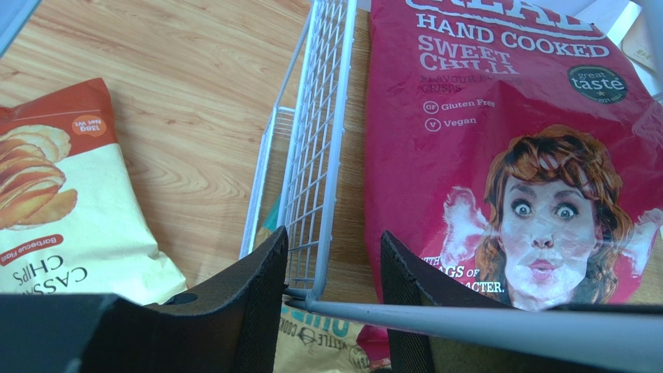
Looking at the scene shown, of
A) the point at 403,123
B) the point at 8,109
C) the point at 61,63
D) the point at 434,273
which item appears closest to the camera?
the point at 434,273

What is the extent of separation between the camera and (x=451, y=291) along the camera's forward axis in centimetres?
7.9

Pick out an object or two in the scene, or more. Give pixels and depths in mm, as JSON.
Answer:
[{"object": "orange-and-cream bag", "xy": [55, 210], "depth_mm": 278}]

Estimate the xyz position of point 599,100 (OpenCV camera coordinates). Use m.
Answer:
(0.149, -0.051, 0.188)

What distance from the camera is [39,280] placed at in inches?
10.20

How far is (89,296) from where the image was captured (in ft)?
0.113

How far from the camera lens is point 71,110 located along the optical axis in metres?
0.321

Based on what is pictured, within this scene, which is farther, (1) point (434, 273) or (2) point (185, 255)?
(2) point (185, 255)

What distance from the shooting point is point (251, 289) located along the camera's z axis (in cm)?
8.4

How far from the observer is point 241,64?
454 millimetres

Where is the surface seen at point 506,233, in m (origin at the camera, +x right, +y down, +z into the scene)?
(0.086, 0.022, 0.170)

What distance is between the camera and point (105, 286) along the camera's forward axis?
0.899 ft

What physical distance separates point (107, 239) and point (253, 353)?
27.1cm

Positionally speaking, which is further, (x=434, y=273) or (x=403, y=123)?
(x=403, y=123)

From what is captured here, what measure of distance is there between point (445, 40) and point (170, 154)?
330 mm

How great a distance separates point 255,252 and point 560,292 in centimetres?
15.5

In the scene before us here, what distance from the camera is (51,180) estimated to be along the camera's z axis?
286 millimetres

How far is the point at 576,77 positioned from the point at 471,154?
91mm
